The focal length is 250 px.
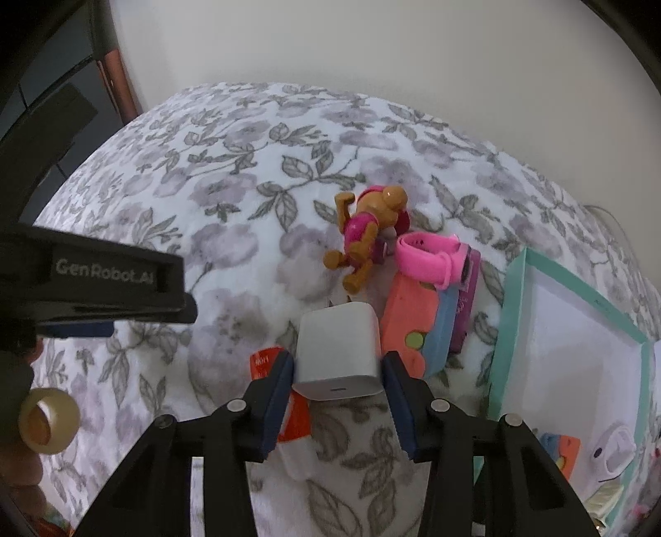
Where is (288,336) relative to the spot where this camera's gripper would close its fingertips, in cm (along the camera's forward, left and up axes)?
(2.5, 3.0, 0.8)

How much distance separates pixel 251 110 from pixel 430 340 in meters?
0.40

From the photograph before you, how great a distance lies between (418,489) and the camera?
4.32 inches

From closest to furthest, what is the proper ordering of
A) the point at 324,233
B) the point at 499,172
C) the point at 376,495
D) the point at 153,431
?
the point at 153,431 < the point at 376,495 < the point at 324,233 < the point at 499,172

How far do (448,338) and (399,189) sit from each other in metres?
0.10

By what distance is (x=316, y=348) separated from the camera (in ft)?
0.36

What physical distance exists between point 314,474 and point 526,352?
0.16 metres

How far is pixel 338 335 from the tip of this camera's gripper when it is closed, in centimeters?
2.6

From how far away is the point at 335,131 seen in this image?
0.857 feet

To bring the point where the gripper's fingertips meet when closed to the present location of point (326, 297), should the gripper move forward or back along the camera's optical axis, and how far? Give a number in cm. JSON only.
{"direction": "forward", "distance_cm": 3.7}

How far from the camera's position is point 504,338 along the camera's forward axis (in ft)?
0.45

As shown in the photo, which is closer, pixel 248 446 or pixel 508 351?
pixel 248 446

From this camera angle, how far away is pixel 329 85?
35.1 cm

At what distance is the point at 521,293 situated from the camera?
131mm

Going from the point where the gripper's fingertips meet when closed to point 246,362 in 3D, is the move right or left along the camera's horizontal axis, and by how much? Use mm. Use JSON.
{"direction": "left", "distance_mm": 56}

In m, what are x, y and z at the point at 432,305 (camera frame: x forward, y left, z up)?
(0.137, -0.055, -0.008)

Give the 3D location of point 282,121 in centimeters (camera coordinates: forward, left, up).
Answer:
(27.9, 7.0, 22.5)

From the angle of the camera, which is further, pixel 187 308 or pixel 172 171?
pixel 172 171

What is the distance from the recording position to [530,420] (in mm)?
119

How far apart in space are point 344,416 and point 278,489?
0.06 metres

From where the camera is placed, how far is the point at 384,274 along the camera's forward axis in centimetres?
17.2

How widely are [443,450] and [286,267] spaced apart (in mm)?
150

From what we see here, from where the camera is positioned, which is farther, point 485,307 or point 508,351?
point 485,307

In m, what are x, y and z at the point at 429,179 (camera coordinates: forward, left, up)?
(0.219, -0.092, 0.109)

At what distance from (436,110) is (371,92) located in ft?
0.38

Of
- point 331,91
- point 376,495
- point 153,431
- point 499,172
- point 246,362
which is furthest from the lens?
point 331,91

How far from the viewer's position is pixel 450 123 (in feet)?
0.92
